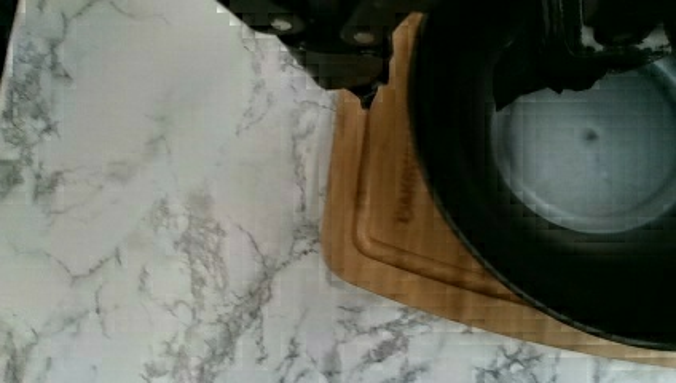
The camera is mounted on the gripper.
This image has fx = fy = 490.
- For this image, determine the depth of the spot at (40, 93).
- 29.5 cm.
- Need the farther of the spot at (375, 190) and the spot at (421, 63) from the camera.
- The spot at (375, 190).
- Estimate how far the spot at (375, 190) lies from the spot at (216, 104) in the physical scene.
- 10.7 cm.
- Give me the range from the camera to the spot at (279, 161).
- 26.8 cm.
- The spot at (216, 104) further away than the spot at (558, 182)?
- Yes.
